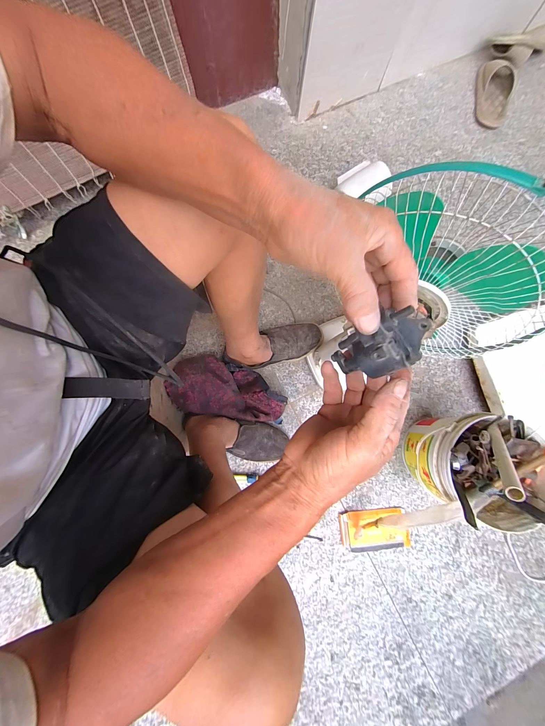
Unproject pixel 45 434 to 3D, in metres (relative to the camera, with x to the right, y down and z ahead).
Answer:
(-0.210, 0.066, 0.234)

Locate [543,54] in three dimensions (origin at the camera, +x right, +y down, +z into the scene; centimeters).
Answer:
(85.1, -96.9, 79.4)

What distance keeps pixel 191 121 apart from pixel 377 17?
0.877m

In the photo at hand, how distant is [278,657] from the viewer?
0.214 m

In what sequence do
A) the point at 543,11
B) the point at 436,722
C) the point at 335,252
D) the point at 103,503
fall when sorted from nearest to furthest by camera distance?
the point at 335,252
the point at 103,503
the point at 436,722
the point at 543,11

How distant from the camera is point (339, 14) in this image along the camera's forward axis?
1.933 ft

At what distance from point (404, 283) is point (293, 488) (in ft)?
0.599

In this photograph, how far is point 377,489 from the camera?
0.622 m

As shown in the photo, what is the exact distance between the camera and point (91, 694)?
165 millimetres

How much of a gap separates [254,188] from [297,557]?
719 millimetres

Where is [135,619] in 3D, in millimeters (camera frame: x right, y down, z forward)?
(-99, 185, 183)

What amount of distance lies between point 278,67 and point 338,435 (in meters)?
1.108

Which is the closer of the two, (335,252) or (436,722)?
(335,252)

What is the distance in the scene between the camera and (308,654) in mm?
551

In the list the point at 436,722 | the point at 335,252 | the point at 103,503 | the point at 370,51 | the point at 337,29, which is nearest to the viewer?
the point at 335,252

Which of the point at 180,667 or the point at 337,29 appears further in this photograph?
the point at 337,29

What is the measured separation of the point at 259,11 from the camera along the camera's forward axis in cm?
63.5

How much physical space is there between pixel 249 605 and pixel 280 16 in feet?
3.976

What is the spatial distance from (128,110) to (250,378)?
50.1 centimetres

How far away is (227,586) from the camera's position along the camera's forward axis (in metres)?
0.191

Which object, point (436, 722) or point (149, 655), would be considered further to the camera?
point (436, 722)

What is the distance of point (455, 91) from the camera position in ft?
2.625

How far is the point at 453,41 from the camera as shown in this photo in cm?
77.4
